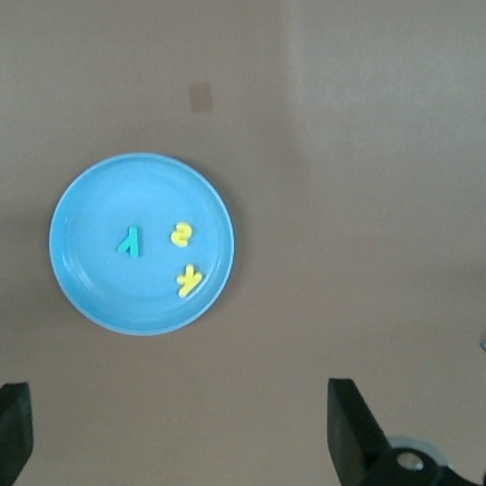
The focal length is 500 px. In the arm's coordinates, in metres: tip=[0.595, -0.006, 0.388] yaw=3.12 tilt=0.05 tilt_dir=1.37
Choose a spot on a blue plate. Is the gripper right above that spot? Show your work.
Blue plate: pixel (87, 273)
Spot straight below the gripper: (207, 210)
Offset right in the picture ≈ -0.135 m
Offset up in the picture ≈ -0.068 m
Picture right, in the arm's axes = (cos(yaw), sin(yaw)) = (cos(3.12), sin(3.12)) = (-1.000, 0.022)
Picture up, in the arm's axes = (-sin(yaw), cos(yaw)) = (-0.022, -1.000)
Move = offset right * picture right + offset up * picture up = -0.135 * (-1.000, 0.022) + (-0.068) * (-0.022, -1.000) = (0.136, 0.065) m
Goal = tip + move = (0.595, -0.006) + (0.136, 0.065) = (0.731, 0.059) m
Length of the move = sqrt(0.136^2 + 0.065^2) = 0.151 m
Lined up (within 0.02 m)? 0.151 >= 0.02, so no
